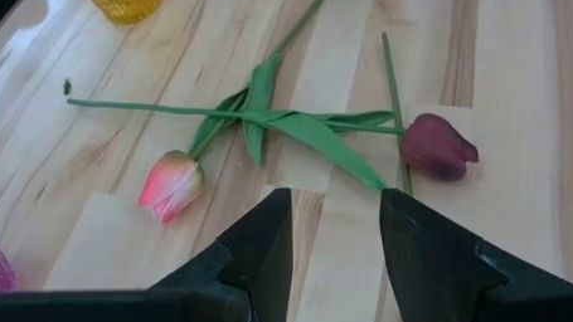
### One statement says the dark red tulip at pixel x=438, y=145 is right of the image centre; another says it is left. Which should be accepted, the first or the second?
the first

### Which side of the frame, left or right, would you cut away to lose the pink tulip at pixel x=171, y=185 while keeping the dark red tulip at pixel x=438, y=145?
left

